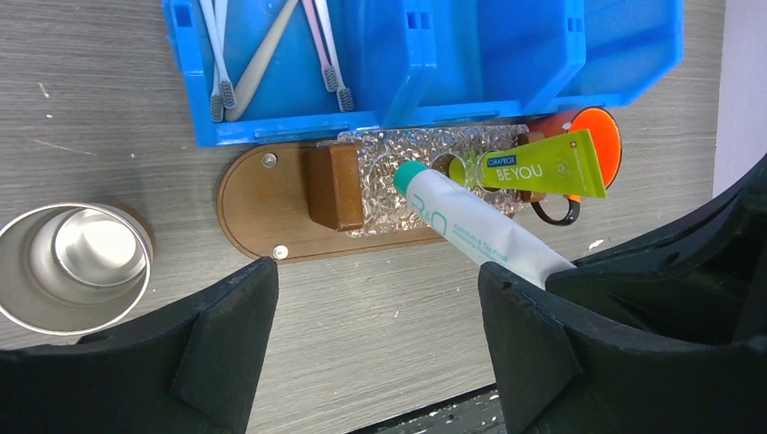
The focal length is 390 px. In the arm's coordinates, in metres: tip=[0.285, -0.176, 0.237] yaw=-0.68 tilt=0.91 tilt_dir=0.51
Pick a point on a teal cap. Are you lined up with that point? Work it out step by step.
Teal cap: at (411, 167)
Where the gripper would land if lowered vertically: (278, 230)
Error right in the picture ≈ 0.073 m
Error up in the picture ≈ 0.048 m
Picture right, in the arm's axes = (cos(yaw), sin(yaw)) = (cos(-0.68), sin(-0.68)) = (0.778, -0.629)
Picture up, in the arm's axes = (-sin(yaw), cos(yaw)) = (0.629, 0.778)
Move = error right × picture right + error up × picture up = 0.073 × (0.778, -0.629) + 0.048 × (0.629, 0.778) = (0.087, -0.009) m
New position = tip + move = (0.285, -0.176) + (0.087, -0.009) = (0.372, -0.185) m
Distance to move = √(0.087² + (-0.009)²) = 0.087 m
Lined up (within 0.02 m)? 0.087 ≥ 0.02, so no
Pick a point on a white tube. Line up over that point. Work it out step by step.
White tube: at (480, 231)
Where the gripper would land if lowered vertically: (278, 230)
Error right in the picture ≈ 0.083 m
Error up in the picture ≈ 0.008 m
Picture right, in the arm's axes = (cos(yaw), sin(yaw)) = (cos(-0.68), sin(-0.68)) = (0.778, -0.629)
Picture up, in the arm's axes = (-sin(yaw), cos(yaw)) = (0.629, 0.778)
Move = error right × picture right + error up × picture up = 0.083 × (0.778, -0.629) + 0.008 × (0.629, 0.778) = (0.070, -0.046) m
New position = tip + move = (0.285, -0.176) + (0.070, -0.046) = (0.355, -0.222) m
Distance to move = √(0.070² + (-0.046)²) = 0.084 m
Lined up before the move (within 0.02 m)? 0.084 ≥ 0.02, so no
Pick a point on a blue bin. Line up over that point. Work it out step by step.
Blue bin: at (451, 61)
Where the gripper would land if lowered vertically: (278, 230)
Error right in the picture ≈ 0.181 m
Error up in the picture ≈ 0.169 m
Picture right, in the arm's axes = (cos(yaw), sin(yaw)) = (cos(-0.68), sin(-0.68)) = (0.778, -0.629)
Picture up, in the arm's axes = (-sin(yaw), cos(yaw)) = (0.629, 0.778)
Move = error right × picture right + error up × picture up = 0.181 × (0.778, -0.629) + 0.169 × (0.629, 0.778) = (0.247, 0.018) m
New position = tip + move = (0.285, -0.176) + (0.247, 0.018) = (0.532, -0.158) m
Distance to move = √(0.247² + 0.018²) = 0.248 m
Lined up before the move (within 0.02 m)? 0.248 ≥ 0.02, so no
